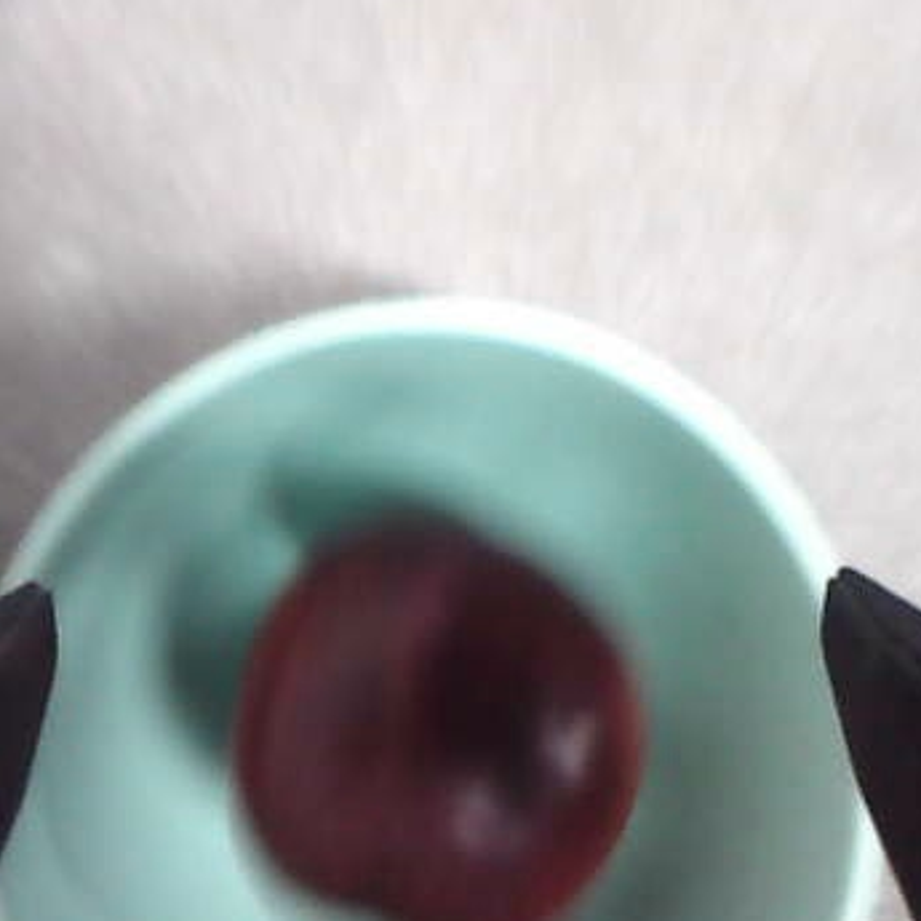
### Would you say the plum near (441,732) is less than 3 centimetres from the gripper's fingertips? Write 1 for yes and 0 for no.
0

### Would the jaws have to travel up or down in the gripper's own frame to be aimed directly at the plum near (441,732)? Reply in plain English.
To aim directly at the plum near (441,732), the end effector must shift, in its own frame, down.

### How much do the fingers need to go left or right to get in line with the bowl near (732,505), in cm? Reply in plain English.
The side offset from the fingertips to the bowl near (732,505) works out to 4.0 centimetres to the right.

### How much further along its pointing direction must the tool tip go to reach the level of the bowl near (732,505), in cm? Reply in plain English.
The forward distance from the fingertips along the gripper's pointing direction to the bowl near (732,505) is 4.8 centimetres.

